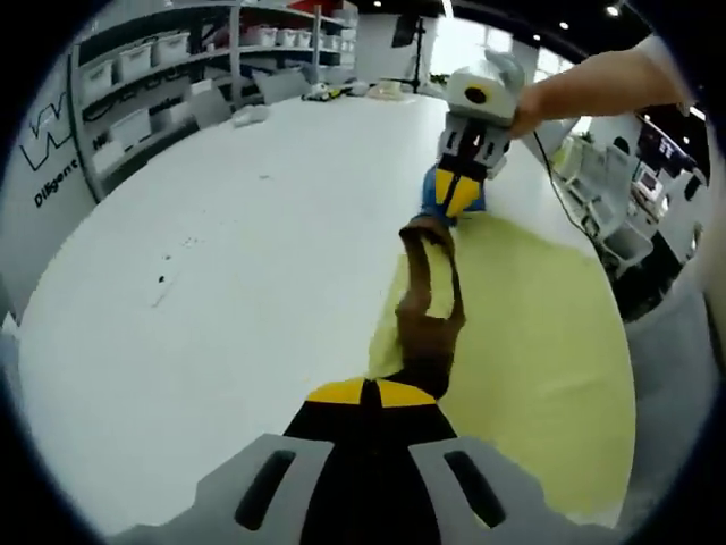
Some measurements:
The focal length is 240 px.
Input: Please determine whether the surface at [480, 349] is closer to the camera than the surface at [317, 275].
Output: yes
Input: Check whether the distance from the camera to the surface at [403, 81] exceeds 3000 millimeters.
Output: no
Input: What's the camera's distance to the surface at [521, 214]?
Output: 332 millimeters
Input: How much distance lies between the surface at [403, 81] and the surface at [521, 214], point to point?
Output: 1858 millimeters
